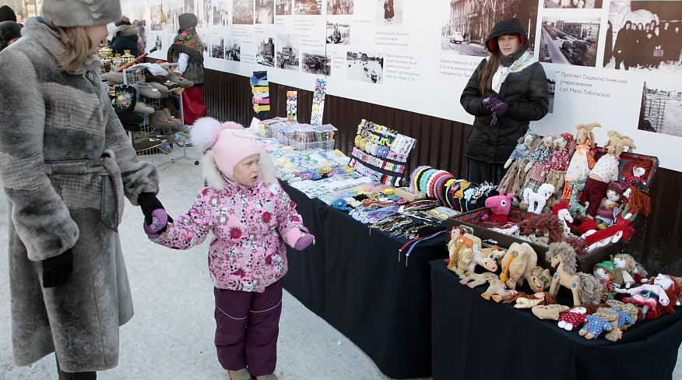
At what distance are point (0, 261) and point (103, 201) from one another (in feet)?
9.42

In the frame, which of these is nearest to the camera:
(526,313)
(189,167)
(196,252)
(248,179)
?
(526,313)

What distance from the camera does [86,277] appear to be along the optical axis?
6.44 ft

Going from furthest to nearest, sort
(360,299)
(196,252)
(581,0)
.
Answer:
(196,252), (581,0), (360,299)

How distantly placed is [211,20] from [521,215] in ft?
26.2

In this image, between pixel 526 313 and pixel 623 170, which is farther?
pixel 623 170

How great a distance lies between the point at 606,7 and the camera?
3.36 metres

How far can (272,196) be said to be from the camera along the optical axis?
8.00 feet

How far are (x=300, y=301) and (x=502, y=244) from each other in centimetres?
173

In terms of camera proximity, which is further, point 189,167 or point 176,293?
point 189,167

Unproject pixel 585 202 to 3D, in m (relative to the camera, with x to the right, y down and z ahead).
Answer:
(1.16, 0.06, 2.48)

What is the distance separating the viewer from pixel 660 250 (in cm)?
345

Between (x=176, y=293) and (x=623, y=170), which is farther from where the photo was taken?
(x=176, y=293)

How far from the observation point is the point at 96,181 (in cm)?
197

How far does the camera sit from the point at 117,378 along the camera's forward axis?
2.72 metres

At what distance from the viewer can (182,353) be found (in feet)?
9.67

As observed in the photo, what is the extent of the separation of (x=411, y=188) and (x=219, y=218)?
1.34 m

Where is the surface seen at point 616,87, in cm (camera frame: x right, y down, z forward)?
(178, -66, 337)

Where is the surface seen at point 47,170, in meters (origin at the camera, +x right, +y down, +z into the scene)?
(-1.04, -0.07, 1.84)

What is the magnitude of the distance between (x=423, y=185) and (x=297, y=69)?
4300 millimetres

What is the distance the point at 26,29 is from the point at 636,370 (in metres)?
2.40

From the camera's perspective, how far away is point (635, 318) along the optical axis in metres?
1.82

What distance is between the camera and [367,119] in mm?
5834
